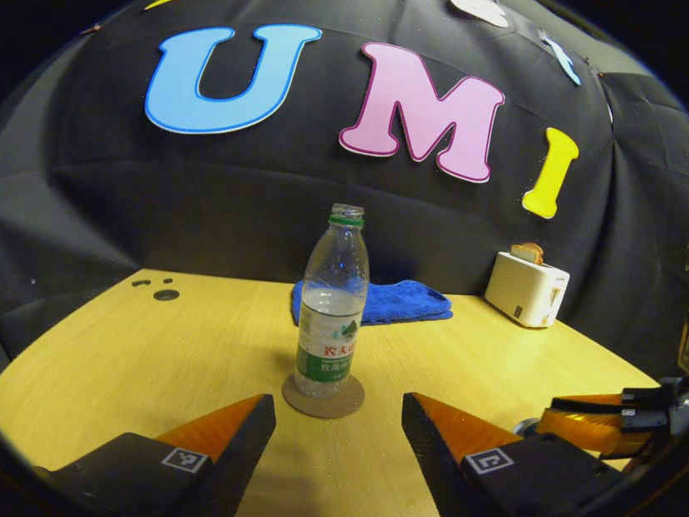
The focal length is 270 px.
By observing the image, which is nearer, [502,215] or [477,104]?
[477,104]

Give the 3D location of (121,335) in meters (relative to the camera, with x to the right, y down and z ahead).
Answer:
(-0.313, 0.117, 0.263)

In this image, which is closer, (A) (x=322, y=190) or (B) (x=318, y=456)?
(B) (x=318, y=456)

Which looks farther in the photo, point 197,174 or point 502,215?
point 502,215

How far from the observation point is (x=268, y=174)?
0.51 meters

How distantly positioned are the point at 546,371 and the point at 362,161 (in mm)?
578

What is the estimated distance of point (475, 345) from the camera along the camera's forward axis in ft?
1.37

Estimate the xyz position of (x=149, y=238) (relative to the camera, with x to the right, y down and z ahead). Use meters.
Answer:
(-0.454, -0.061, 0.503)

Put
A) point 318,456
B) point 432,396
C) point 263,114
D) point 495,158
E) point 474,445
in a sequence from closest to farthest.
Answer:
point 474,445, point 318,456, point 432,396, point 263,114, point 495,158

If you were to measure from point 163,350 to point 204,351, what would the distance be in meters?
0.06

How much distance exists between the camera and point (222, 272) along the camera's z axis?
1.842 ft

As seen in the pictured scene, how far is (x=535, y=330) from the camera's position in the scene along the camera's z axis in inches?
19.48

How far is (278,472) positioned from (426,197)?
2.033 ft

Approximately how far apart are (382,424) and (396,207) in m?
0.49

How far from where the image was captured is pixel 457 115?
48.8 centimetres

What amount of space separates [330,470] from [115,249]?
68.8cm

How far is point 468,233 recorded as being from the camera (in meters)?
0.64

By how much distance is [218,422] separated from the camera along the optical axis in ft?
0.29

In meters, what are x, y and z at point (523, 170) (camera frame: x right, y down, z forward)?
(0.495, -0.286, 0.583)

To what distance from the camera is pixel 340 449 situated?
0.18m

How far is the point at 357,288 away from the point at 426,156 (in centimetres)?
44.9

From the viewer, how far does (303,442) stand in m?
0.18

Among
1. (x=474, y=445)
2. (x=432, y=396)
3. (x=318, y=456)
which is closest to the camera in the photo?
(x=474, y=445)
